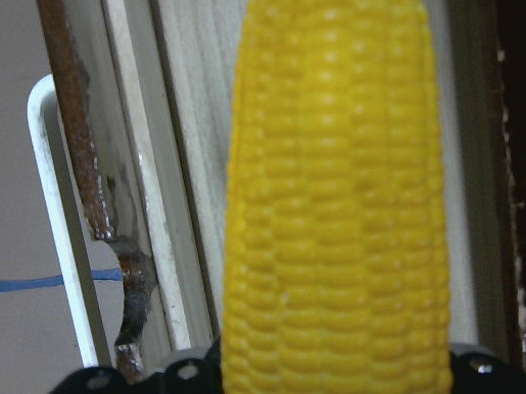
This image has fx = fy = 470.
Prompt: Distance from the end of the fingers to the corn @ (x=335, y=301), please.
Response: 61 mm.

